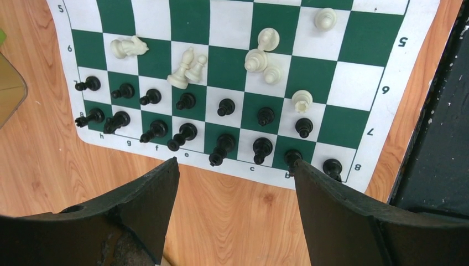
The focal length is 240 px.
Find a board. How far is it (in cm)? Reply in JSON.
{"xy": [349, 63], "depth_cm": 19.3}
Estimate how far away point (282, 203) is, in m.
0.26
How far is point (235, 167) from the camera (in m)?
0.26
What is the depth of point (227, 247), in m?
0.31
